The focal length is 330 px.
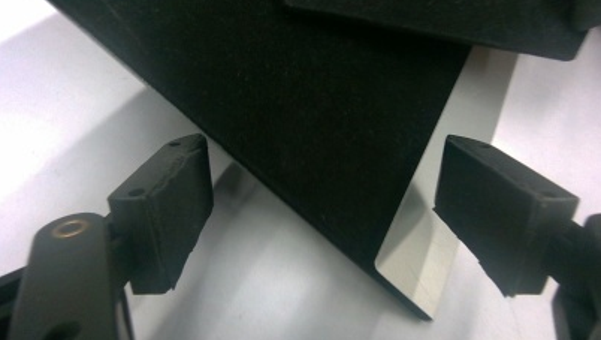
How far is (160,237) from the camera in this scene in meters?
0.063

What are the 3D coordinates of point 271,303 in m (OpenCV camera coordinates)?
(-0.009, 0.039, 0.095)

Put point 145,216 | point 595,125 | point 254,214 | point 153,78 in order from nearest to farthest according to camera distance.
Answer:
1. point 145,216
2. point 153,78
3. point 254,214
4. point 595,125

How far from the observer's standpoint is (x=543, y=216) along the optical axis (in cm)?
6.2

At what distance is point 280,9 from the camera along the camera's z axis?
10.1cm

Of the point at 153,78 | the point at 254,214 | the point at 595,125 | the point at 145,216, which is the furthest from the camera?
the point at 595,125

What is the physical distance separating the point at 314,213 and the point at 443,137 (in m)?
0.068

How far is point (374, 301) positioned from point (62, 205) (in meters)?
0.098

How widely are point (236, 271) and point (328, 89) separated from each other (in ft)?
0.210

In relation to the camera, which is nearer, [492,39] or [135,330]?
[135,330]

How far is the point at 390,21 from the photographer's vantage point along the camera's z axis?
0.359ft

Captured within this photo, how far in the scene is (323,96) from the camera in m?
0.105

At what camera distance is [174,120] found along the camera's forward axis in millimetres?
116

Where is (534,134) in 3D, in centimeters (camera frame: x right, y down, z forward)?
(11.2, -1.7, 15.3)

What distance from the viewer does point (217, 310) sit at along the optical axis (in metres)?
0.091

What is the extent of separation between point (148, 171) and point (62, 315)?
3.5cm

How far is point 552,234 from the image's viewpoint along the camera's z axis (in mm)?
63

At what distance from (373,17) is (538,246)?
84 millimetres

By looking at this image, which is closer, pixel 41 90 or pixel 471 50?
pixel 41 90

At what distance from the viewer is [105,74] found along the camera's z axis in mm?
119

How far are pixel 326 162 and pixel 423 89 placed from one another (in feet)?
0.199

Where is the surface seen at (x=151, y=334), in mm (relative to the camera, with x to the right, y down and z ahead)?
(-39, 43, 85)
